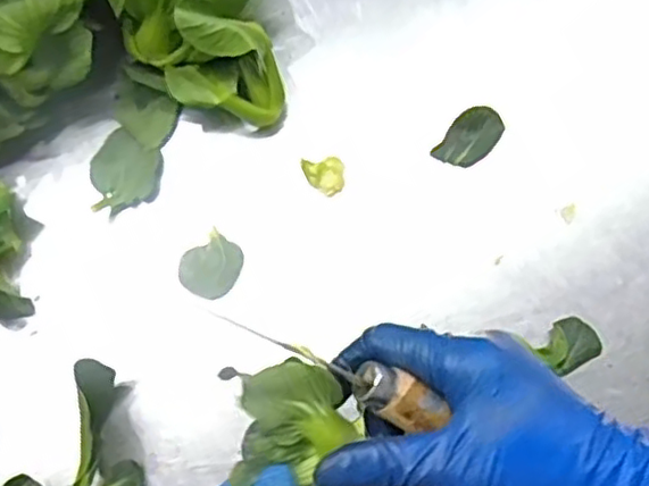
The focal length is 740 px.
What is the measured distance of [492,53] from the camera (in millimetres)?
477

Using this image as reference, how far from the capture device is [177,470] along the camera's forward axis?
43.5 cm

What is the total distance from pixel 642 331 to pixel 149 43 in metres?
0.34

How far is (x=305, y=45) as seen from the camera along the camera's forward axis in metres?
0.49

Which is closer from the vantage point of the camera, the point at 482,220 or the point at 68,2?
the point at 68,2

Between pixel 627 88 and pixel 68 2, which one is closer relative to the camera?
pixel 68 2

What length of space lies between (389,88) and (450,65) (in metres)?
0.04

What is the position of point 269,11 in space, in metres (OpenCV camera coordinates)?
(-0.037, -0.155, 0.497)

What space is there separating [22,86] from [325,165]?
0.615 ft

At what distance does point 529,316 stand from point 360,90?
0.18 m

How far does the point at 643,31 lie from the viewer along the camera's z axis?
1.591 ft

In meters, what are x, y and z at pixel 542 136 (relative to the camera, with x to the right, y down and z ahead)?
(0.138, -0.067, 0.465)

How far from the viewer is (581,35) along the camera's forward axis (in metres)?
0.48

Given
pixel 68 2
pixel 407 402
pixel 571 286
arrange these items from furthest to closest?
1. pixel 571 286
2. pixel 68 2
3. pixel 407 402

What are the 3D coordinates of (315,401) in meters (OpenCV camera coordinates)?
(-0.004, 0.064, 0.300)

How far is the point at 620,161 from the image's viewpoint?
0.46m

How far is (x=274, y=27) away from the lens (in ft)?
1.62

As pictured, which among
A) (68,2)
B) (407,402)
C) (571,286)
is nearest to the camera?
(407,402)

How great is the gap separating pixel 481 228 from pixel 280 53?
0.17 meters

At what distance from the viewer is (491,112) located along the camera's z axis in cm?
46.9

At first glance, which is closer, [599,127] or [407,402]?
[407,402]

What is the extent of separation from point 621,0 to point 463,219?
185 mm

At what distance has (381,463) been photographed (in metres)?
0.27
